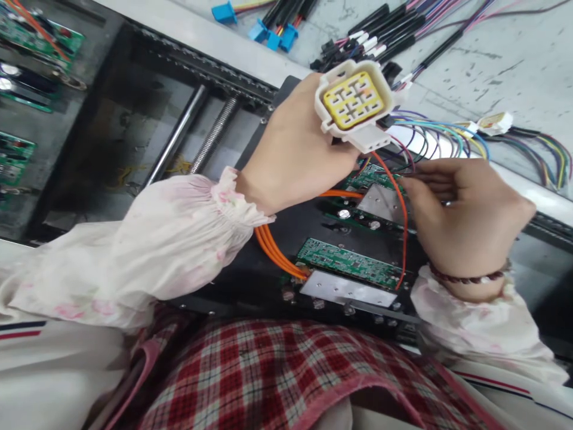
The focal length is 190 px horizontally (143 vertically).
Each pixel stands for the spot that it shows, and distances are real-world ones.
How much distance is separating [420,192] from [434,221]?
3.7 cm

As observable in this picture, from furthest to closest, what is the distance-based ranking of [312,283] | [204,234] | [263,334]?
[312,283], [263,334], [204,234]

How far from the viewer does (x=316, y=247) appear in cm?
23.0

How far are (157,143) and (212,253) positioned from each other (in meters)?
0.296

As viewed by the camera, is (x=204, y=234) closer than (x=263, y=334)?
Yes

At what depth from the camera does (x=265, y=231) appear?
0.663 ft

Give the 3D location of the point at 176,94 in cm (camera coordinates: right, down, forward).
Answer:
(-16.1, -23.6, 27.9)

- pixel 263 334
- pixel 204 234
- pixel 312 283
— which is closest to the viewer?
pixel 204 234

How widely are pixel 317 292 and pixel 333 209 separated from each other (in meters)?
0.124

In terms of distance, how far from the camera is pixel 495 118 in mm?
210

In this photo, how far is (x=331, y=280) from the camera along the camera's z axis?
20.7 centimetres

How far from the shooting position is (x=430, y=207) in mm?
154

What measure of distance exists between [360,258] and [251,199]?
191 mm

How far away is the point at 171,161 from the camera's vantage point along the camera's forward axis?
11.58 inches

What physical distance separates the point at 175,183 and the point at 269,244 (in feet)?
0.399

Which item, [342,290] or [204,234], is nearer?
[204,234]

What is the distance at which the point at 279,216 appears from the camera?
0.220m

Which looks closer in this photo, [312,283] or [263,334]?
[263,334]

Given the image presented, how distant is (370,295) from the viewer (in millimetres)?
213

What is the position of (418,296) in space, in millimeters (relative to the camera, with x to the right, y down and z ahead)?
(160, 130, 222)

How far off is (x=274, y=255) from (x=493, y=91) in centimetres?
36.0

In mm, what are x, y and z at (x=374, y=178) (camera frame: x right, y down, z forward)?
(104, -58, 216)

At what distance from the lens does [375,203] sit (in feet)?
0.626
